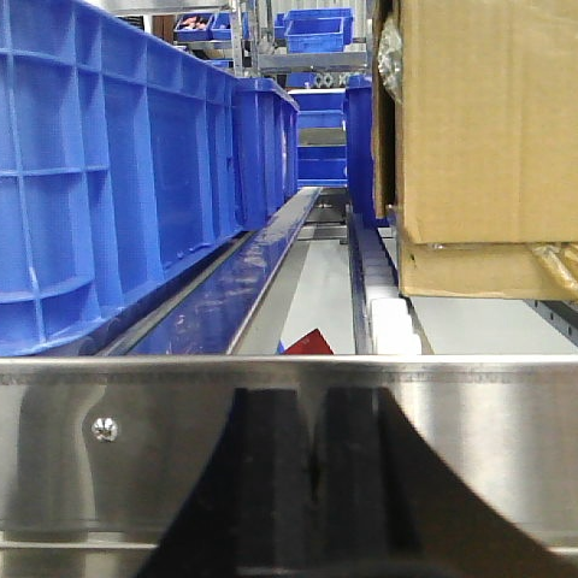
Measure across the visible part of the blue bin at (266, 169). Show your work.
Actual size ~ 16.5 cm
Endpoints: (266, 80), (266, 220)
Apparent size = 220 - 80 = 140 px
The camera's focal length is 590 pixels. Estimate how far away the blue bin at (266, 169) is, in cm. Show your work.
Distance = focal length * actual size / apparent size = 590 * 16.5 / 140 = 69.5 cm
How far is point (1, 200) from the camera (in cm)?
25.9
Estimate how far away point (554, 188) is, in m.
0.338
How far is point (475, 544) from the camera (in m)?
0.069
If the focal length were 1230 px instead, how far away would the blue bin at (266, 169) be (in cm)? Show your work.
Distance = focal length * actual size / apparent size = 1230 * 16.5 / 140 = 145.0 cm
